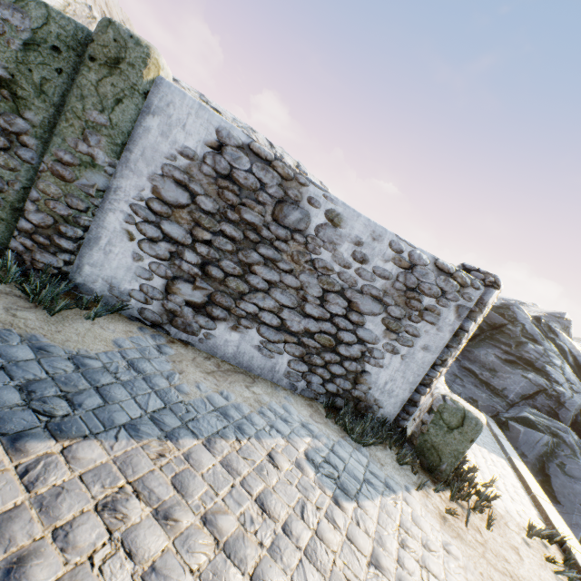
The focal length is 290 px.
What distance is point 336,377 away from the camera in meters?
4.76

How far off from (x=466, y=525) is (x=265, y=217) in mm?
4891

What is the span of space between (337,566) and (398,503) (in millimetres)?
1529

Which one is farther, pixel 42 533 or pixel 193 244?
pixel 193 244

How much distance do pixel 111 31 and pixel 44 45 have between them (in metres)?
0.81

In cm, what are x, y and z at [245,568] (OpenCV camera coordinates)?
(-31, 191, 200)

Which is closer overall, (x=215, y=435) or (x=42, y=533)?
(x=42, y=533)

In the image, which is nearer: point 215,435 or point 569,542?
point 215,435

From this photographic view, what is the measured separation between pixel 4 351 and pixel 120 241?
5.92 feet

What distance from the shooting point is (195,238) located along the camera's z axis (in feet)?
13.1

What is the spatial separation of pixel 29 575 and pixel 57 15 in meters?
5.03

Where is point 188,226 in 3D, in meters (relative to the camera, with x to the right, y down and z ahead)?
(-1.39, -0.87, 3.95)

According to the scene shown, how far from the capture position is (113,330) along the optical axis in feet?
12.0

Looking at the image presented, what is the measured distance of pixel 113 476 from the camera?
6.87 feet

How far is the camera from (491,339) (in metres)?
12.8

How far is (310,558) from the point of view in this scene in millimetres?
2307

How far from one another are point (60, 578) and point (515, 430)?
12070 millimetres

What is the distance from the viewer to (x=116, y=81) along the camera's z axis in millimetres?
3346

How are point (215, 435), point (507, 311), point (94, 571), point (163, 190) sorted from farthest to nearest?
point (507, 311)
point (163, 190)
point (215, 435)
point (94, 571)

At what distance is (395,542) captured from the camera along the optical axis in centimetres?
293

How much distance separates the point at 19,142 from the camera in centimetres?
350

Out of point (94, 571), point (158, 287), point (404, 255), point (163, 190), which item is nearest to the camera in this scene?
point (94, 571)

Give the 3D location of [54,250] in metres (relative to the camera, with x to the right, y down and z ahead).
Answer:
(-3.01, -0.51, 3.69)
